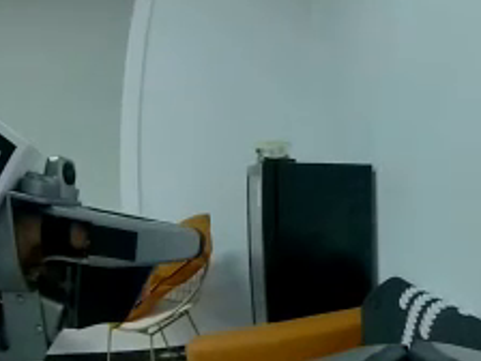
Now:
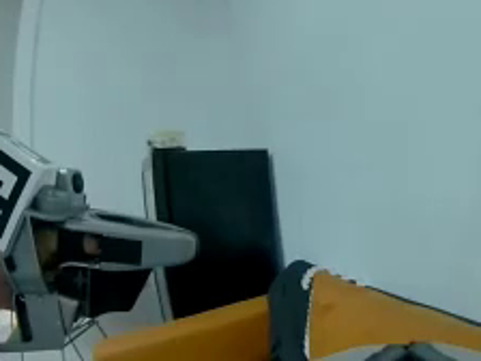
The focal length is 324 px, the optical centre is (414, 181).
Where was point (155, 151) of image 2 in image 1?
[265, 160]
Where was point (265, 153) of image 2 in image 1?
[369, 169]
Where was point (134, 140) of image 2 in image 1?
[238, 145]
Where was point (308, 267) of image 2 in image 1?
[406, 286]
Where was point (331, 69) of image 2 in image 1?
[448, 93]
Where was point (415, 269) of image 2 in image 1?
out of view
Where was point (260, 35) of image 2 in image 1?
[368, 52]
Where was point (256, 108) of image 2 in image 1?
[362, 123]
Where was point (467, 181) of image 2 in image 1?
out of view
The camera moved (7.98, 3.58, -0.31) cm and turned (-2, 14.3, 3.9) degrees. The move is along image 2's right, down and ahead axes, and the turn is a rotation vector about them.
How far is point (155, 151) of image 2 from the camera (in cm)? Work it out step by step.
Match in image 1: (265, 160)
Lens distortion: too large to triangulate
Depth ≈ 80.6 cm
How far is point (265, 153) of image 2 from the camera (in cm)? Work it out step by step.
Match in image 1: (369, 169)
Lens distortion: too large to triangulate
Depth ≈ 108.5 cm
